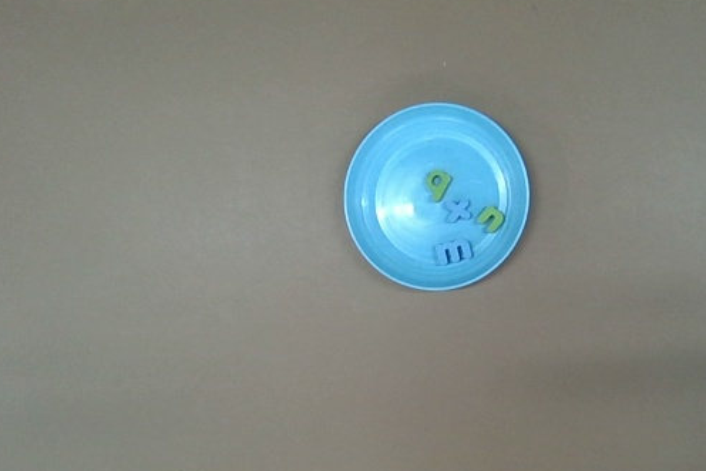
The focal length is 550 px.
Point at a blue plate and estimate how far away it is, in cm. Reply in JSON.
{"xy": [437, 177], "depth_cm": 60.8}
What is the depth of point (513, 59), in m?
0.596
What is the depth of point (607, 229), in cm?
60.3
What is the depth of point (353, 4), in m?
0.607
